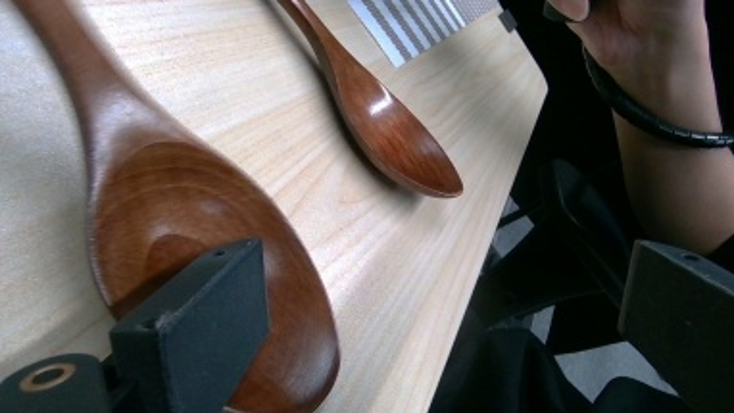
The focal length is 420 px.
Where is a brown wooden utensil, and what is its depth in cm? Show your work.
Location: (177, 204)
Edges: (97, 276), (214, 152)
Apparent size = sqrt((214 - 97)^2 + (276 - 152)^2) = 170 px
Actual size ≈ 3.5 cm
Depth = focal length * actual size / apparent size = 420 * 3.5 / 170 = 8.6 cm
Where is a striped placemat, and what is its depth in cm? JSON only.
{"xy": [408, 24], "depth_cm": 24.4}
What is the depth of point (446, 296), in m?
0.166
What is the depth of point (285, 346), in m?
0.092
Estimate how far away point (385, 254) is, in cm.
14.9
